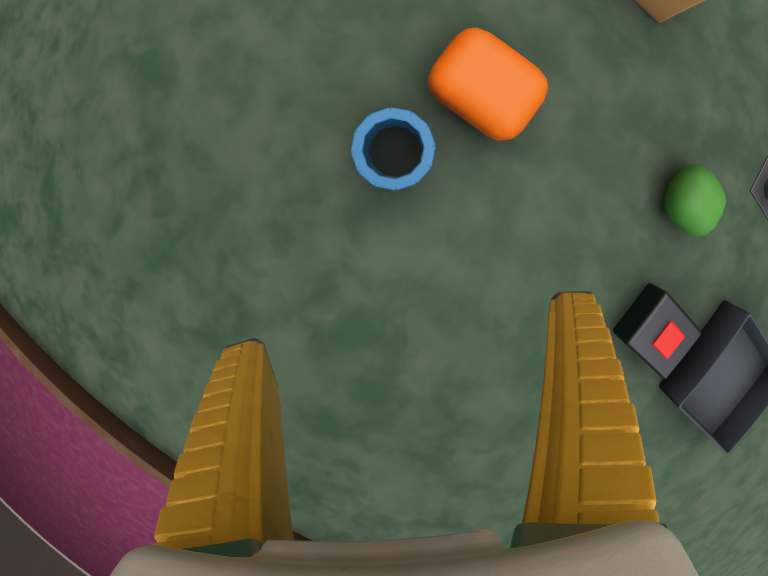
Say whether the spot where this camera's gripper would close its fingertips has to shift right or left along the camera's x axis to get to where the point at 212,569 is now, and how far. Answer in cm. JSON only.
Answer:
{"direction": "left", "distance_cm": 3.4}

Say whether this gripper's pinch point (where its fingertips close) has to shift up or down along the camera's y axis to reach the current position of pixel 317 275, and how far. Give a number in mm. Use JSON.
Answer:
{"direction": "up", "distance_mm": 36}

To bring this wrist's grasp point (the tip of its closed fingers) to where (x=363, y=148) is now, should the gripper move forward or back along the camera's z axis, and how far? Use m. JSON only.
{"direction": "forward", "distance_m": 0.093}

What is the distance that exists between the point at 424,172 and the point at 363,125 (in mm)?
52

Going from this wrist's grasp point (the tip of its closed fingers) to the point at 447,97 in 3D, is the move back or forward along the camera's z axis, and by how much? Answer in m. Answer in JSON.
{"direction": "forward", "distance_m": 0.084}

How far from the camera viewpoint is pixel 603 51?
0.843ft

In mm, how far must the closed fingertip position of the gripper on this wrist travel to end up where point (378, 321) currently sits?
175

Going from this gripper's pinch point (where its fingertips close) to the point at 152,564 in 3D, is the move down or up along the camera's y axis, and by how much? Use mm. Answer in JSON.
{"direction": "down", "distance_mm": 16}

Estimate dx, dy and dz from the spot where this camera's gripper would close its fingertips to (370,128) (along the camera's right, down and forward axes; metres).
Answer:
(-0.019, -0.132, 0.086)

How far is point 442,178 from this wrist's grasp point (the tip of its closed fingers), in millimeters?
179

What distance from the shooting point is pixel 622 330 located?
311 millimetres

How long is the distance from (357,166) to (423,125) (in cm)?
5.3

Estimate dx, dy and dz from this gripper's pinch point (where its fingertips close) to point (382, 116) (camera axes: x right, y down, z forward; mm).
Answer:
(-11, -140, 83)

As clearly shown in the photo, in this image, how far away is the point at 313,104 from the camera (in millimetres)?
290

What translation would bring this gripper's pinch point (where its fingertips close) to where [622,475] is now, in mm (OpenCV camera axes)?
(32, 8, -110)

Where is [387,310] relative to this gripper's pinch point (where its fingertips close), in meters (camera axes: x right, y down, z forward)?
(-0.007, -0.006, 0.171)

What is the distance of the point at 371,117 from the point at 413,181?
0.052 metres

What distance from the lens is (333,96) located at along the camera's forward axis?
28.8cm

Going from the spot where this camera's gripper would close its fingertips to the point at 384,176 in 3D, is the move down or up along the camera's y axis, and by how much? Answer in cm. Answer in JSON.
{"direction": "up", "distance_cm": 10.1}

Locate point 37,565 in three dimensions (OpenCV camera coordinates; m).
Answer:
(-2.862, 2.292, 1.778)
